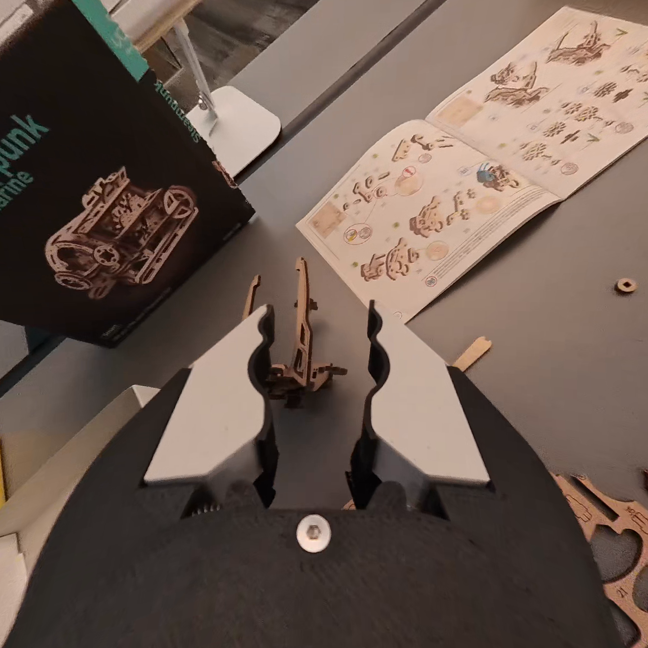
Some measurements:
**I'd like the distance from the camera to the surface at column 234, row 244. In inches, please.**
11.5 in

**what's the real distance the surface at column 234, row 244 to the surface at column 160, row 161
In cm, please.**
9.3 cm

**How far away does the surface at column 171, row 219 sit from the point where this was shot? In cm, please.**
24.3 cm

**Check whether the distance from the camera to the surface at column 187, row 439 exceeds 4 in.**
No

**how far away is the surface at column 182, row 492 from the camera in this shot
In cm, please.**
5.9 cm

